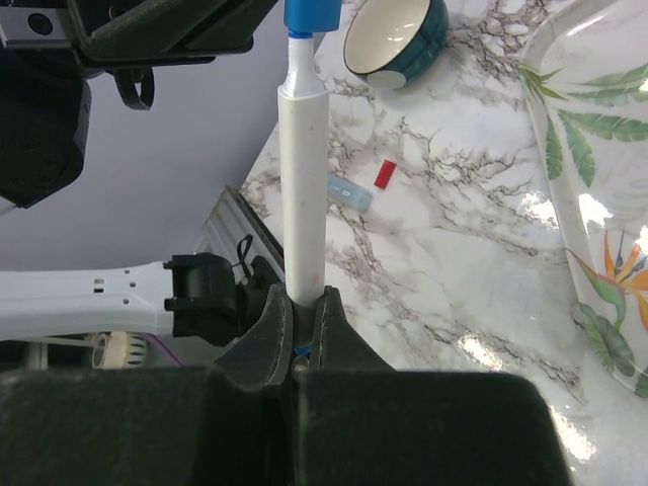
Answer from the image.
Checking: how far is the spot at column 106, row 126 from my camera right now? Give it in centimetres. Reply in plain English.
Answer:
About 55.7cm.
Checking: how far is the spot at column 395, row 306 from my camera right now? Give it in centimetres. Reply in plain English.
Answer:
About 38.7cm.
Checking: how far is the spot at column 454, row 230 from my camera right now? Give it in centimetres. Reply in plain English.
Answer:
About 36.2cm.
